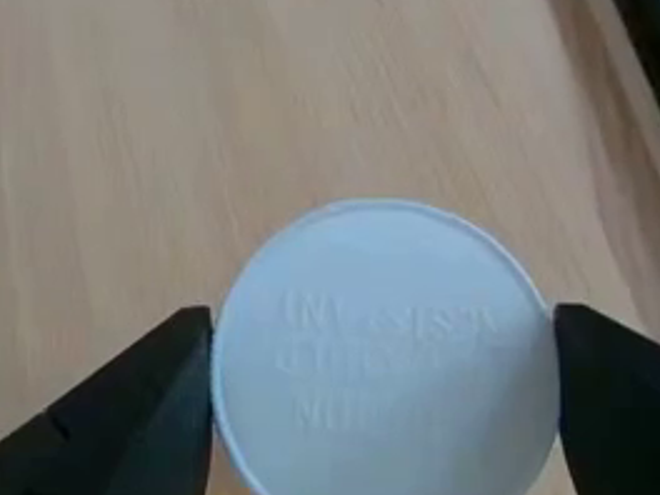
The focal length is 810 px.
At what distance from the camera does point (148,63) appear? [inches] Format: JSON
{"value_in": 6.9}
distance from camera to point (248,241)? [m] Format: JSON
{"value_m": 0.169}
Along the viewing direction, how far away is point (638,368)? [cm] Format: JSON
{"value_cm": 8.5}
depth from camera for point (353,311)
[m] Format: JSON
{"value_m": 0.100}
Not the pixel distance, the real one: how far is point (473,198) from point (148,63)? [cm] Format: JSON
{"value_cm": 7.7}
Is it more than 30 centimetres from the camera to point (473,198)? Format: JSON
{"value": false}
